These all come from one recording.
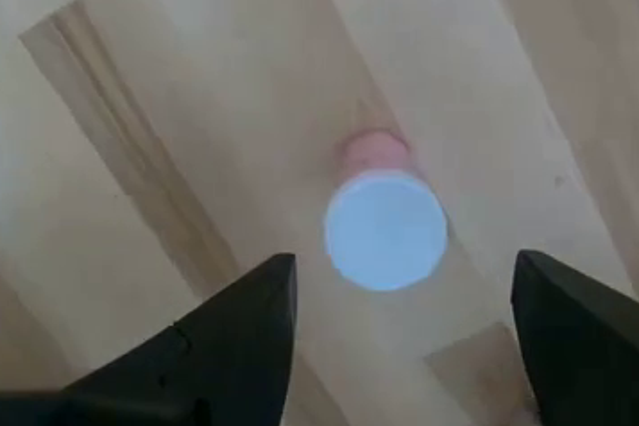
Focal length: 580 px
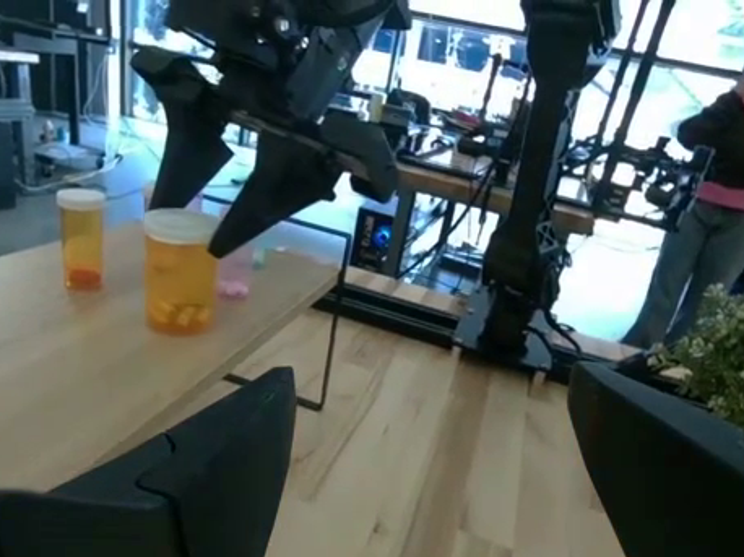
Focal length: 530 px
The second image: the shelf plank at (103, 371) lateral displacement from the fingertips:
Left: 15cm.
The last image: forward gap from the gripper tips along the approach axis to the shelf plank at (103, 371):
14cm.
